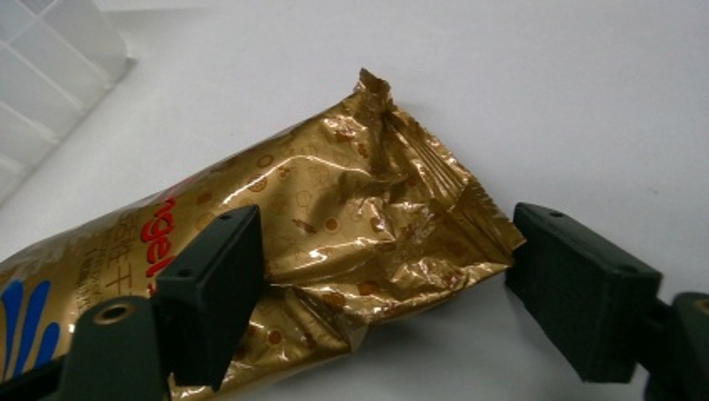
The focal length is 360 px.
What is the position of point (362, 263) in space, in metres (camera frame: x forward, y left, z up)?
(0.084, -0.002, -0.015)

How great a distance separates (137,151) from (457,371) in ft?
0.622

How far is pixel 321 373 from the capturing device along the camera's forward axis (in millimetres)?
108

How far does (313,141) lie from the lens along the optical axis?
0.320 feet

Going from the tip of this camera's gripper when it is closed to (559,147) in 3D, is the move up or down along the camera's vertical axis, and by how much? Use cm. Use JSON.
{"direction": "up", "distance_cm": 2.4}

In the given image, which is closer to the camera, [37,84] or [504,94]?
[504,94]

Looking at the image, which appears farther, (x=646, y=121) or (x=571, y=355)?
(x=646, y=121)

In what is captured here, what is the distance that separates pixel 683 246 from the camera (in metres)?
0.097

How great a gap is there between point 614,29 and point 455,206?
0.392 ft

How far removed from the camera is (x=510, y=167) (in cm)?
12.4

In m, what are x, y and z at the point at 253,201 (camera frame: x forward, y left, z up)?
(0.094, 0.026, 0.000)

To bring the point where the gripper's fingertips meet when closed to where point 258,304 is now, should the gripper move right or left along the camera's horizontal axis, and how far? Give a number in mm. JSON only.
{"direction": "left", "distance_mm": 31}

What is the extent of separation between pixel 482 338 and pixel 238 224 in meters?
0.072

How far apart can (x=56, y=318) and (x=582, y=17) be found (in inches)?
8.24

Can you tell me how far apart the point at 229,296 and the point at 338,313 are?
0.95 inches

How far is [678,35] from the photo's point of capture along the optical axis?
0.431 ft

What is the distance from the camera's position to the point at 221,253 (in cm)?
6.9

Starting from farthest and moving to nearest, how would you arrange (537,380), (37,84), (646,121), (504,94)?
(37,84)
(504,94)
(646,121)
(537,380)

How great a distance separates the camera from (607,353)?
0.208ft

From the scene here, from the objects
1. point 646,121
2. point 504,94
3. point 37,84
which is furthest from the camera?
point 37,84

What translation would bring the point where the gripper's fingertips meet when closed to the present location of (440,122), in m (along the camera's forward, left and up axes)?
(0.031, -0.025, 0.037)

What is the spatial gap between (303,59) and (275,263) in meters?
0.140

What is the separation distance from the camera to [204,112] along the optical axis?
196 millimetres

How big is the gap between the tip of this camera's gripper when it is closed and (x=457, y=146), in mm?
46

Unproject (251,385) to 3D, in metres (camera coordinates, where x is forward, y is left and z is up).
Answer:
(0.083, 0.024, -0.043)

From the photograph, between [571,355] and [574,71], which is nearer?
[571,355]

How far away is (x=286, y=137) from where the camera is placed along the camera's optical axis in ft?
0.332
